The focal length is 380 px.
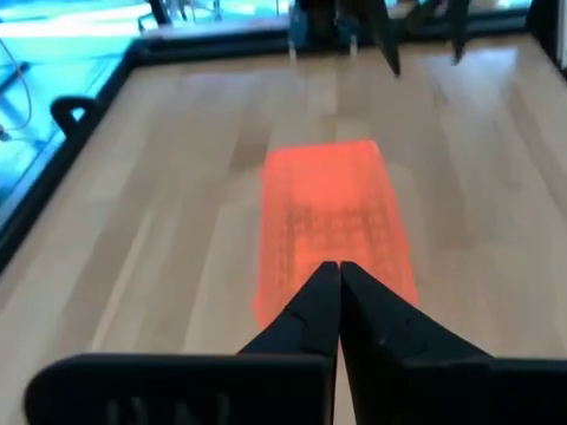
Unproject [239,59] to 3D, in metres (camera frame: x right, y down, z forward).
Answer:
(-0.080, -0.280, 0.706)

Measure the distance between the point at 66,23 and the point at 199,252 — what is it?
375.2 centimetres

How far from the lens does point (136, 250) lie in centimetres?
44.2

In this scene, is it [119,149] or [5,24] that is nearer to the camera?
[119,149]

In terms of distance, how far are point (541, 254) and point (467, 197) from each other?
0.095 metres

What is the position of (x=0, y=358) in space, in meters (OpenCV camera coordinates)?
(-0.272, 0.141, 0.377)

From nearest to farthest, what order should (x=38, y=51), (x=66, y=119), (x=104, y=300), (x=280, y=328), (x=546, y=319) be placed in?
(x=280, y=328), (x=546, y=319), (x=104, y=300), (x=66, y=119), (x=38, y=51)

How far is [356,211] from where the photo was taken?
423 mm

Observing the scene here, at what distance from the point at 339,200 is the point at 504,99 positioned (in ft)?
0.987

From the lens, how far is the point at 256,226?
1.443 ft

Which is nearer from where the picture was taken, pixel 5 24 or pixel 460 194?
pixel 460 194

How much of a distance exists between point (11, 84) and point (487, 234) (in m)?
3.479

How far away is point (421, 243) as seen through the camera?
388 mm

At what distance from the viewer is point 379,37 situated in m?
0.283

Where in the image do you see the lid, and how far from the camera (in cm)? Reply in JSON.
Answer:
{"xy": [330, 224], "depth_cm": 41.3}

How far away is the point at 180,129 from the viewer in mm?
588

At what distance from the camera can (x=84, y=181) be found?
0.539 meters

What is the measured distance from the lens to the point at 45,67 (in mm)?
3022
